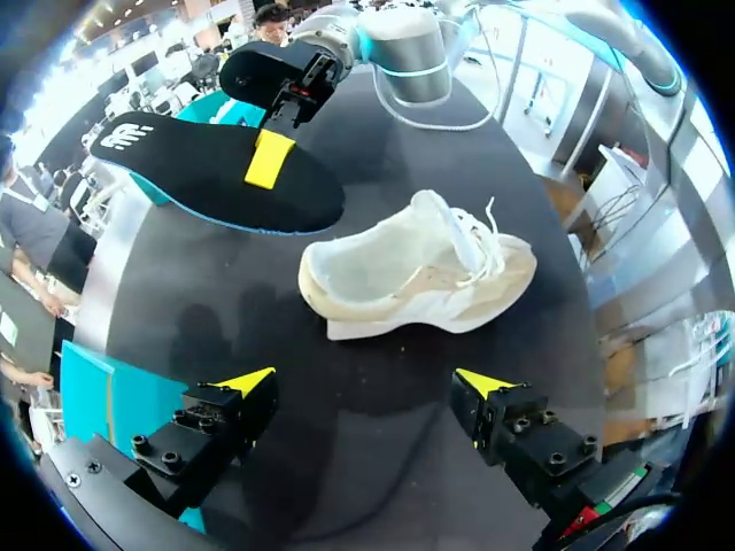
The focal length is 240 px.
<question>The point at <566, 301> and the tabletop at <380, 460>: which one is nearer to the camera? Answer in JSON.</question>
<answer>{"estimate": "tabletop at <380, 460>"}</answer>
